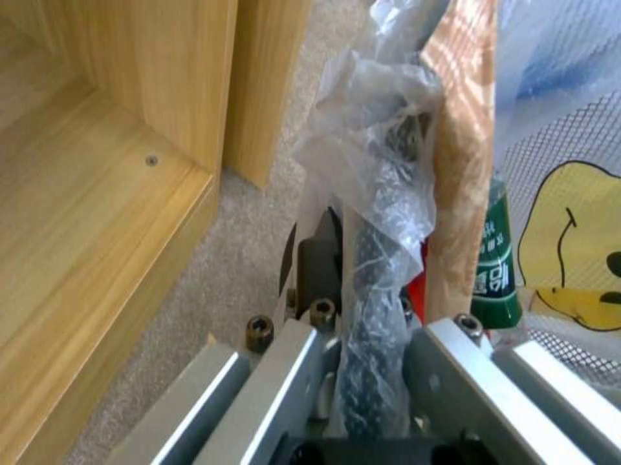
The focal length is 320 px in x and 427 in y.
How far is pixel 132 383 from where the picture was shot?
0.376 meters

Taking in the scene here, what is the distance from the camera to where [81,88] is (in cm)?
41.2

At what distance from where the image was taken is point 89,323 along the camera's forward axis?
1.001 feet

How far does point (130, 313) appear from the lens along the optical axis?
0.343 metres

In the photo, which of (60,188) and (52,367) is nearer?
(52,367)

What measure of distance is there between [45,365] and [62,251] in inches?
3.50

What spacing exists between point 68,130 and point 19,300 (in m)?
0.169

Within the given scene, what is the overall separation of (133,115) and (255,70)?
0.169 metres

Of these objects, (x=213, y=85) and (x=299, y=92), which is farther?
(x=299, y=92)

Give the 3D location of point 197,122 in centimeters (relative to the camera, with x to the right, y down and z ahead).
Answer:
(-13.5, -10.2, 38.1)

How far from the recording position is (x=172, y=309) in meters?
0.425

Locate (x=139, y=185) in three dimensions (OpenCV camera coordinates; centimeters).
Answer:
(-20.6, -4.5, 38.2)

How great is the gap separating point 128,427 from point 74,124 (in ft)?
0.931

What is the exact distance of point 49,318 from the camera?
29.6 cm

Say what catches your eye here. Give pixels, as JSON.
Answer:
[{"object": "small green bottle", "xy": [495, 272]}]

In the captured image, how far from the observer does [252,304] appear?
46.3 cm

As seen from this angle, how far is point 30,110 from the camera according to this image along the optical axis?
1.241 ft

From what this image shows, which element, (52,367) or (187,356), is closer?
(52,367)
